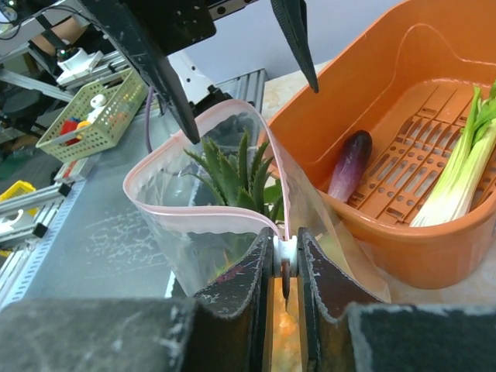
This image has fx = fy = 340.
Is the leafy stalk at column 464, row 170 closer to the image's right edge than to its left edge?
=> yes
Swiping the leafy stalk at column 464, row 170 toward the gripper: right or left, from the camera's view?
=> left
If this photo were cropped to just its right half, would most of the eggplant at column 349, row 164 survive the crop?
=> yes
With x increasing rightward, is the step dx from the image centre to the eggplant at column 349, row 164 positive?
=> yes
